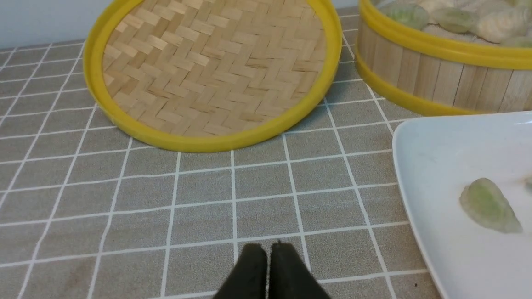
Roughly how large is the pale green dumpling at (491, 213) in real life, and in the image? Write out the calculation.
Real size: about 3.9 cm
Edges: (470, 184), (505, 233)
Size in the image = sqrt((505 - 470)^2 + (233 - 184)^2) = 60 px
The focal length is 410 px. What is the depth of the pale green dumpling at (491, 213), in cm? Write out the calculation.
Depth = focal length * real size / size in the image = 410 * 3.9 / 60 = 26.6 cm
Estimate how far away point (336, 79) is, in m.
0.44
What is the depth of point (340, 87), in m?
0.43
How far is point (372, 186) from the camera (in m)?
0.32
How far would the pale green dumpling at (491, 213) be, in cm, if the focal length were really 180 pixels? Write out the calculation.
Depth = focal length * real size / size in the image = 180 * 3.9 / 60 = 11.7 cm
